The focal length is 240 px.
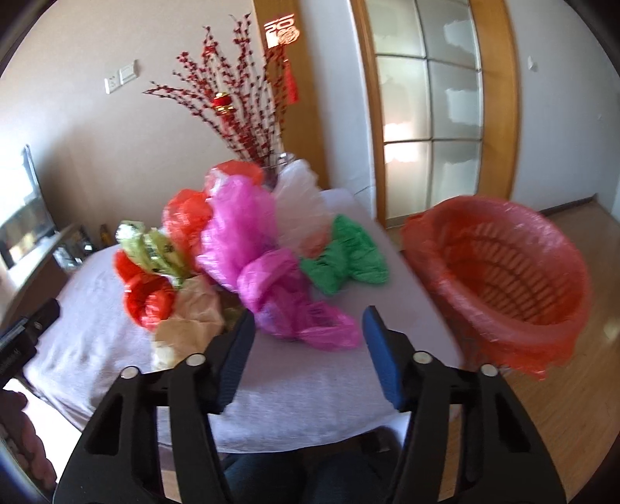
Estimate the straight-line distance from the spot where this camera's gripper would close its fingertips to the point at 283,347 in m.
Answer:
0.085

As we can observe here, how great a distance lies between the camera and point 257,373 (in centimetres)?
17.8

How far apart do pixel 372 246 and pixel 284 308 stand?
0.136 m

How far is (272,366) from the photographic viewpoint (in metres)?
0.182

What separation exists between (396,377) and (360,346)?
0.122 metres

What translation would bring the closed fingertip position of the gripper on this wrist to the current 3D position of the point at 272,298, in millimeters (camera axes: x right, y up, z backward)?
(-30, 1, -54)

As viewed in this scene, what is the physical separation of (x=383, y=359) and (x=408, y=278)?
0.567ft

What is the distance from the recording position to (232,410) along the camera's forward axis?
0.151m

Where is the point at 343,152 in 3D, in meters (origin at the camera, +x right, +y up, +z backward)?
(0.136, 0.405, -0.908)

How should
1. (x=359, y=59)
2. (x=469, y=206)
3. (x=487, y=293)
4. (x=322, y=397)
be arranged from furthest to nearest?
1. (x=359, y=59)
2. (x=487, y=293)
3. (x=469, y=206)
4. (x=322, y=397)

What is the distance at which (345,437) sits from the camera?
132 millimetres

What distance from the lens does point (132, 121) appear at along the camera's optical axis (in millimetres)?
666

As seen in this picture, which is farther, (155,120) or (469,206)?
(155,120)

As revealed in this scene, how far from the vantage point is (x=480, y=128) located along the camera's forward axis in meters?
1.141

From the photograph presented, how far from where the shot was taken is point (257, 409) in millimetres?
151

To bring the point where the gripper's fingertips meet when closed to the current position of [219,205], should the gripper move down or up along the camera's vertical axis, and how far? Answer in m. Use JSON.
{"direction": "up", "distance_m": 0.079}

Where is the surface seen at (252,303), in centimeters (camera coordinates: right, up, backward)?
(-4.5, -4.0, -18.0)

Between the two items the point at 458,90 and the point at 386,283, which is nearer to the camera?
the point at 386,283

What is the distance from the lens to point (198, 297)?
0.693ft

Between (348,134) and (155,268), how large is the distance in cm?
86.3

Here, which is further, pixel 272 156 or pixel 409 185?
pixel 409 185

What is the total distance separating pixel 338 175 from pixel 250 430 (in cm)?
95.8

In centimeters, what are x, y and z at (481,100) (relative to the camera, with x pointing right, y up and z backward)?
(111.5, 98.2, -101.1)

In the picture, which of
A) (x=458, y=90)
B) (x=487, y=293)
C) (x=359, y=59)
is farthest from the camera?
(x=458, y=90)

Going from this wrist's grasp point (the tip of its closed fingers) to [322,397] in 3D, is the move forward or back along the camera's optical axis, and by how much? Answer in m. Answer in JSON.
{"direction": "forward", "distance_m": 0.026}

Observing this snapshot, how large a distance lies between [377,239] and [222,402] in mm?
273

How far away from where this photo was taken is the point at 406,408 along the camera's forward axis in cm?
6.2
